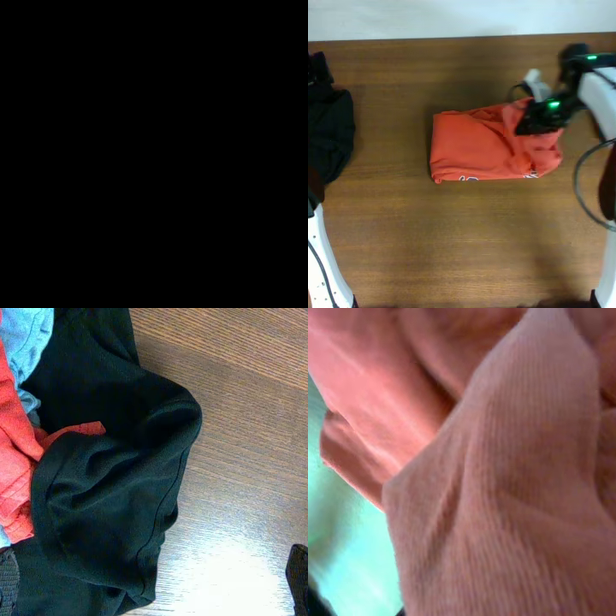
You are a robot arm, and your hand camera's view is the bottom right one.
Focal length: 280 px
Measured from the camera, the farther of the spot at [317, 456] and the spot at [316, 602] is the spot at [316, 602].
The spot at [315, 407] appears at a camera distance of 0.30 meters.
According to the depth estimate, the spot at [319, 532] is 0.37 meters from the camera.
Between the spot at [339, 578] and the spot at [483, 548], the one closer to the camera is the spot at [483, 548].
